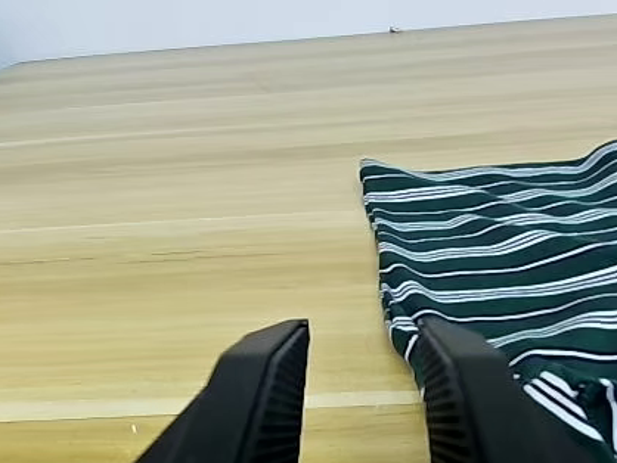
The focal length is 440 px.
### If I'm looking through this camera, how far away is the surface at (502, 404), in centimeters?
about 6.0 cm

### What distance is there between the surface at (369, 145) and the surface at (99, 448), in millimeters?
about 284 mm

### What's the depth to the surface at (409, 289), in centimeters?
about 20.0 cm

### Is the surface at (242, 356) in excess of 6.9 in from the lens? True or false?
false

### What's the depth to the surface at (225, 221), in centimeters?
about 28.9 cm

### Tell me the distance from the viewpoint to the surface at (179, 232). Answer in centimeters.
about 28.3 cm

